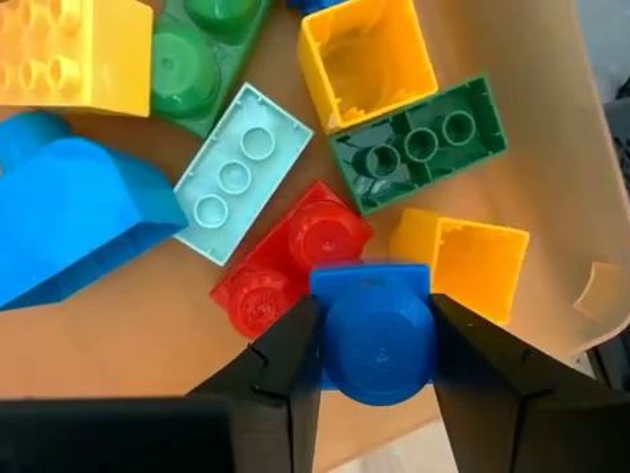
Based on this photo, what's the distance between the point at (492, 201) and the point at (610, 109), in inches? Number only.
16.1

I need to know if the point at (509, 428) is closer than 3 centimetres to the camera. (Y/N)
N

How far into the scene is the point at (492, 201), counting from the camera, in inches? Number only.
6.7

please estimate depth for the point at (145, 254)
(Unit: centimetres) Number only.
17.5

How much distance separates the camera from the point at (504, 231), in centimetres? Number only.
13.0

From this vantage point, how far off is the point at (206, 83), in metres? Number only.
0.135

